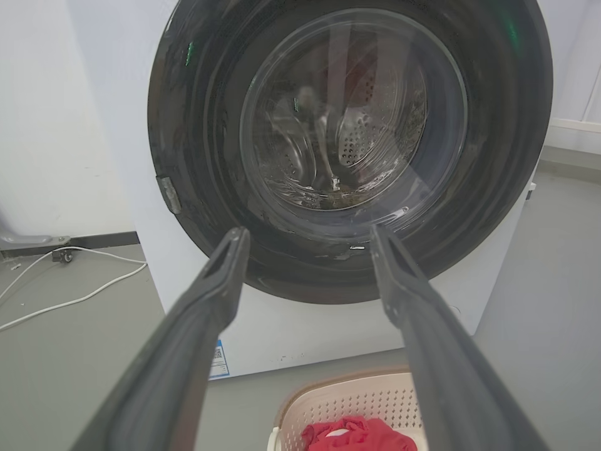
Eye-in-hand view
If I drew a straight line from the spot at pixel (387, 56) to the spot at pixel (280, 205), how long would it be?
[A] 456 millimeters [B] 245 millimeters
[B]
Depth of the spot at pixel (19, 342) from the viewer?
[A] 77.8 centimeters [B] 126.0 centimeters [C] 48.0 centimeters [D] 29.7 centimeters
[A]
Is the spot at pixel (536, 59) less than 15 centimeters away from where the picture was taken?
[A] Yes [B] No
[B]
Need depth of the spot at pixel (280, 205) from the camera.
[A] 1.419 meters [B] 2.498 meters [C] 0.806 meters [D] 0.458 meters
[D]
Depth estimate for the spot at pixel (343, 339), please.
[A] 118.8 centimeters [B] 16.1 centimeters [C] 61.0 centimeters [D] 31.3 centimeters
[C]
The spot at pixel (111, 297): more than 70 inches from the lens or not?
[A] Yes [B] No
[B]
